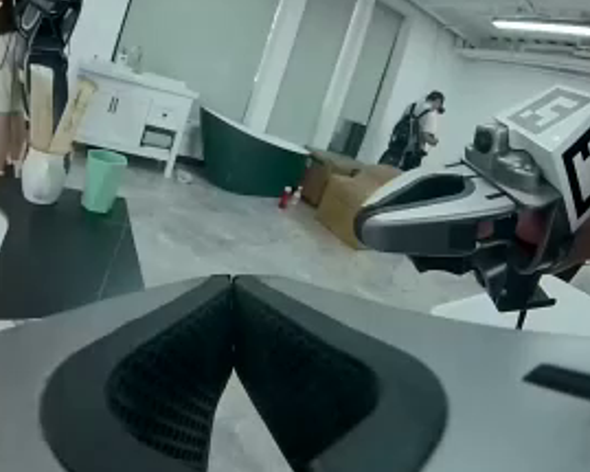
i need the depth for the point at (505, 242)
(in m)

~0.238 m

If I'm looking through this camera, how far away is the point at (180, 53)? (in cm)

~267.9 cm

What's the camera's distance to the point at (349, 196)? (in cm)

~290.6 cm

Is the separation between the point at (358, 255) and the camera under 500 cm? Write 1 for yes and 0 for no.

1

